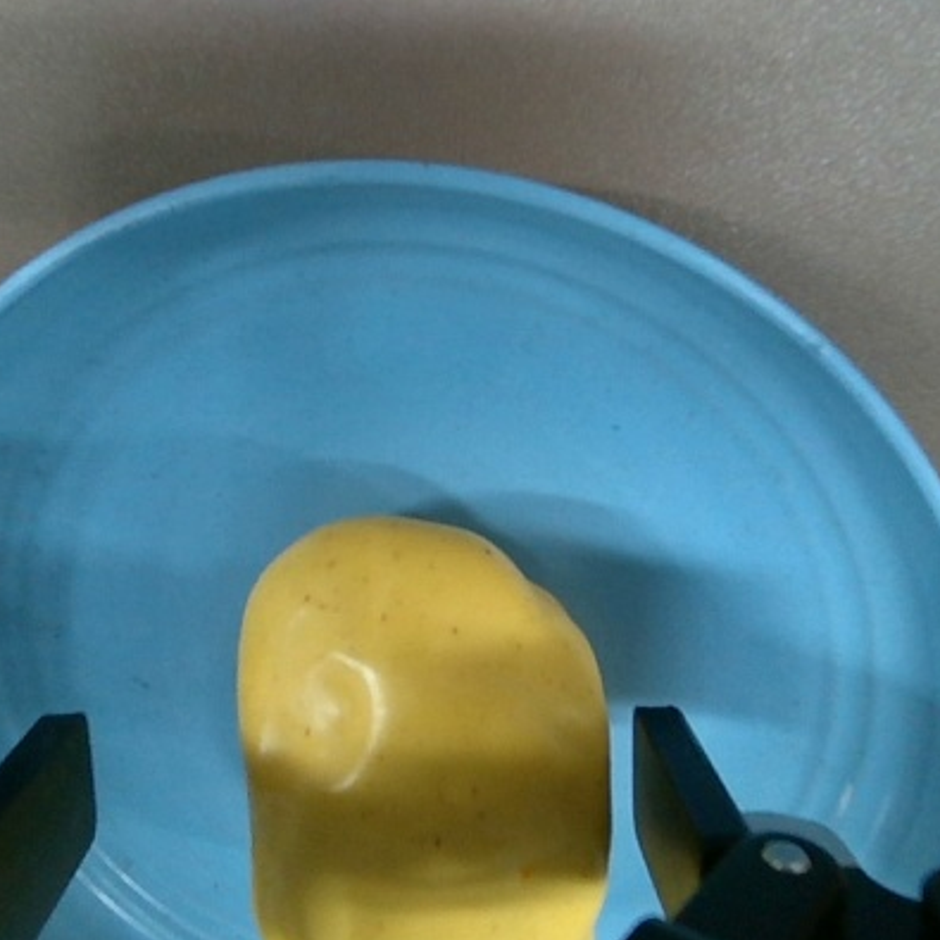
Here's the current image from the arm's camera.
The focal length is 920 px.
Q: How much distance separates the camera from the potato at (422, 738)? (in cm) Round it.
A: 14 cm
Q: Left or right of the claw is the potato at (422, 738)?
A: Right
